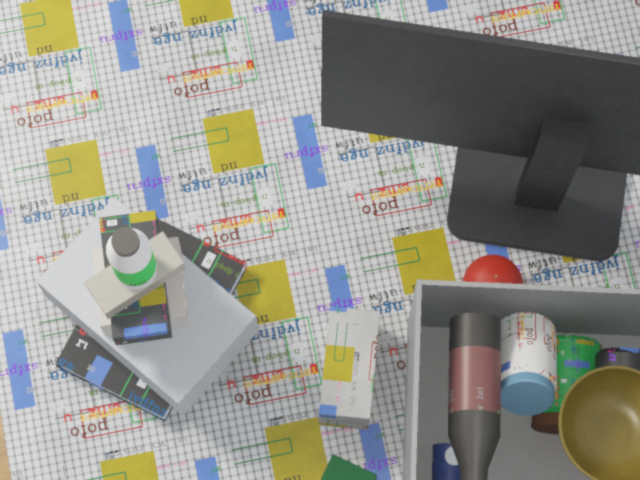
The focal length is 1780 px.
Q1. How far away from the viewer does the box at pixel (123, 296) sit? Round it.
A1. roughly 7 ft

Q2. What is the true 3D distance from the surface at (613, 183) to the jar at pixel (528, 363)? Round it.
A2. roughly 1 ft

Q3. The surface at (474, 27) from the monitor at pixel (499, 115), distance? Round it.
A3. roughly 1 ft

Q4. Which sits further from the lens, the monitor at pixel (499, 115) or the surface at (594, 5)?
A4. the surface at (594, 5)

